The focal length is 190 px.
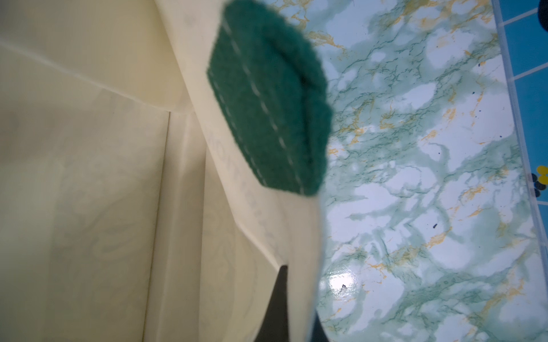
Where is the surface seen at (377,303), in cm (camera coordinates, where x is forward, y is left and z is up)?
(23.4, -11.3, -15.6)

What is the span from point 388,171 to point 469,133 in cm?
10.9

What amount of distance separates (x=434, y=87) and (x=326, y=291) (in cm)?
26.6

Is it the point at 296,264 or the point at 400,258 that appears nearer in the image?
the point at 296,264

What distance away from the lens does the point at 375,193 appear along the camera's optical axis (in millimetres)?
233

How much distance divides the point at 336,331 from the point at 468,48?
1.186 feet

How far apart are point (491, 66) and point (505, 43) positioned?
0.146 feet

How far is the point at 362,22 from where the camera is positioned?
0.23 m

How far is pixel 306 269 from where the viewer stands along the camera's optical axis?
8.1 cm

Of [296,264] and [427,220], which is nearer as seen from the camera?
[296,264]

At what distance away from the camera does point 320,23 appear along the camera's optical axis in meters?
0.23

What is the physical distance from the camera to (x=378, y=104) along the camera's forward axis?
232 millimetres

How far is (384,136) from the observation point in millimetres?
232

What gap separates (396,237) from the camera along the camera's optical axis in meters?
0.23

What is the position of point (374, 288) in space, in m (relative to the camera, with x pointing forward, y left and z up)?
(0.234, -0.110, -0.139)

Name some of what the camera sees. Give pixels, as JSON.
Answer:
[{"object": "green handle", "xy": [267, 103]}]

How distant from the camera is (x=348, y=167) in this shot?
0.761 feet

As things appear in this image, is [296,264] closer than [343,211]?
Yes
